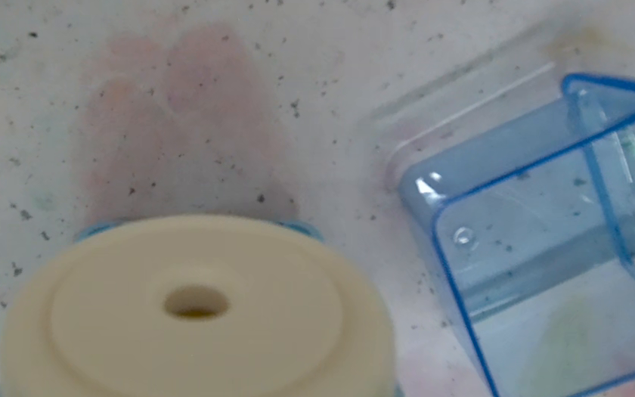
Operator: What distance separates the point at (584,15) from the point at (435,83) in mm?
Robot: 38
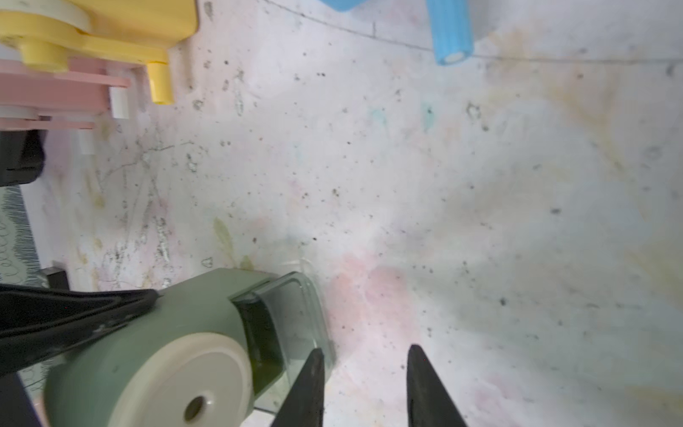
Operator: What distance separates the point at (474,356) from the point at (413,397) in mm?
Robot: 39
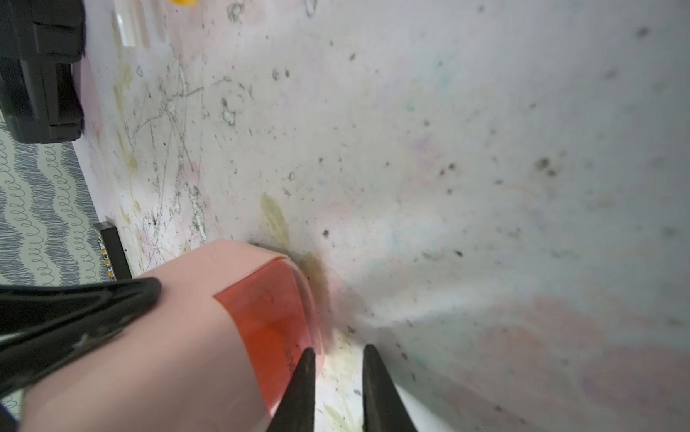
Operator: What distance separates the point at (524,394) from the point at (194,381) in mm?
Robot: 86
